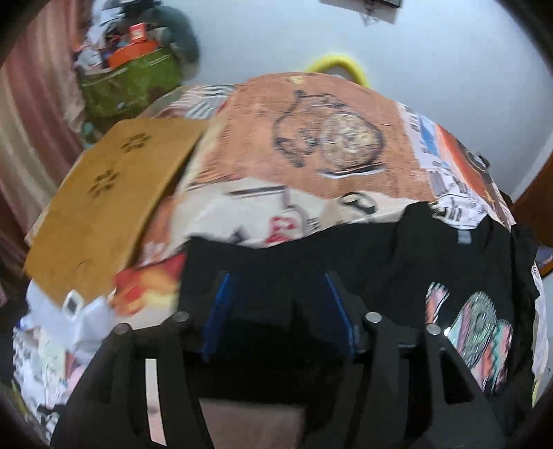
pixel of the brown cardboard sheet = (104, 207)
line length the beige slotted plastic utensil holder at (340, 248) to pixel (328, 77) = Can't see any beige slotted plastic utensil holder
